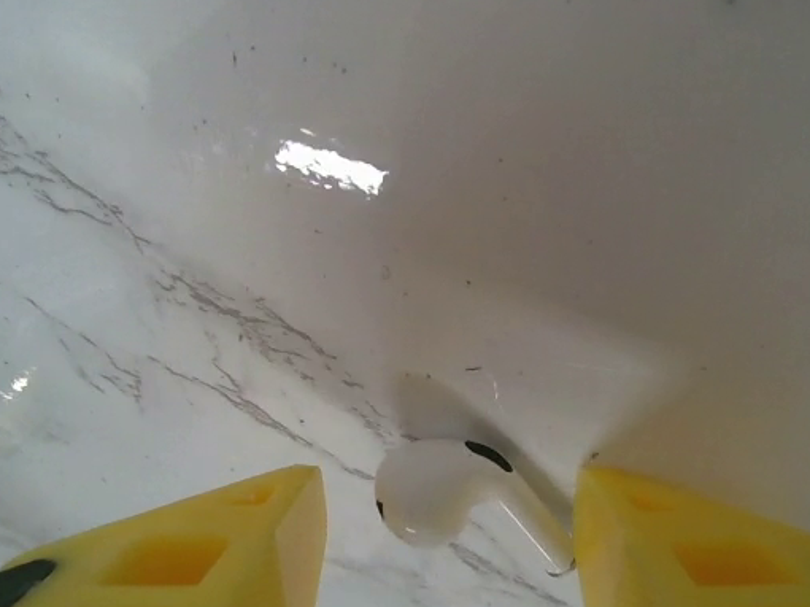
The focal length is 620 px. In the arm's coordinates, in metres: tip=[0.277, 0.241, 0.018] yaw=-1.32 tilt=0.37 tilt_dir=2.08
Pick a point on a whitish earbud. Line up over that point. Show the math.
Whitish earbud: pixel (431, 482)
Where the gripper would land: (455, 488)
Error right in the picture ≈ -0.002 m
Error up in the picture ≈ 0.006 m
Picture right, in the arm's axes = (cos(yaw), sin(yaw)) = (cos(-1.32), sin(-1.32)) = (0.248, -0.969)
Picture up, in the arm's axes = (-sin(yaw), cos(yaw)) = (0.969, 0.248)
Move = error right × picture right + error up × picture up = -0.002 × (0.248, -0.969) + 0.006 × (0.969, 0.248) = (0.005, 0.003) m
New position = tip + move = (0.277, 0.241) + (0.005, 0.003) = (0.282, 0.244) m
Length of the move = √(0.005² + 0.003²) = 0.006 m
Lined up before moving (within 0.02 m)? 0.006 < 0.02, so yes
